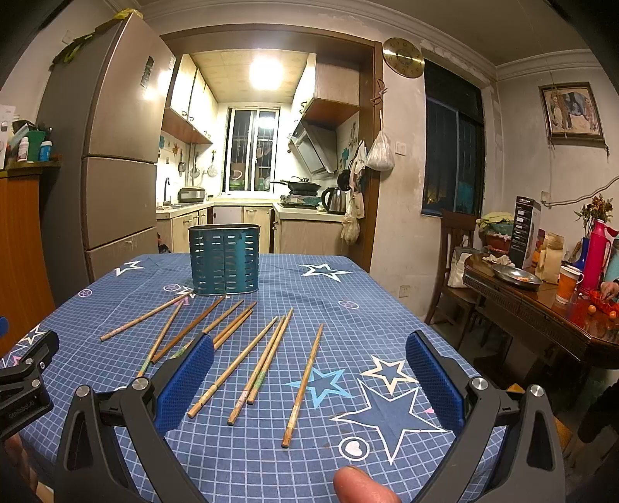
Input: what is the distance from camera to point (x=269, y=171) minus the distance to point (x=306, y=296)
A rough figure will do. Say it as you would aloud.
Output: ten feet
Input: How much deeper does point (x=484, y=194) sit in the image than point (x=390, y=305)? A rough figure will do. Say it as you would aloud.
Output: four feet
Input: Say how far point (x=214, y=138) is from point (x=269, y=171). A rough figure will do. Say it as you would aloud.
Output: three feet
